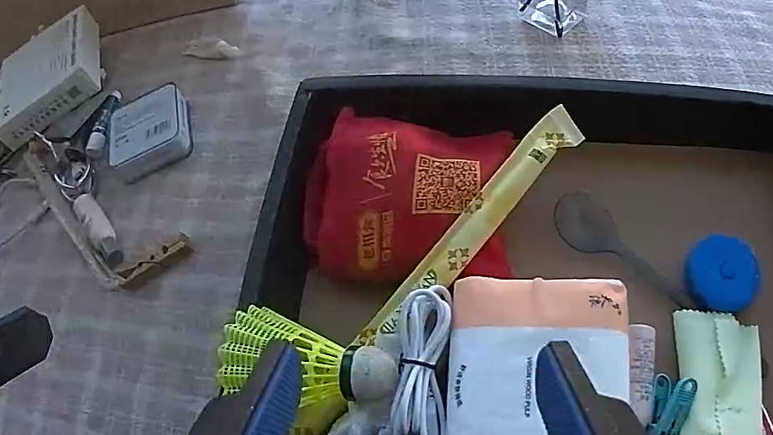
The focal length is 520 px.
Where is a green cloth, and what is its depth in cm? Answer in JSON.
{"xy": [716, 351], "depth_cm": 23.9}
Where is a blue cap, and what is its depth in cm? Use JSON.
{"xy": [720, 267], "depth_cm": 26.3}
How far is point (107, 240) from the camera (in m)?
0.33
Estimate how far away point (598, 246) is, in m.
0.29
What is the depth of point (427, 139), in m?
0.29
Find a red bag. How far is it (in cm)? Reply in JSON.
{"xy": [389, 184], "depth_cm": 27.9}
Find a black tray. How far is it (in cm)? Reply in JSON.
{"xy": [618, 112], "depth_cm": 30.4}
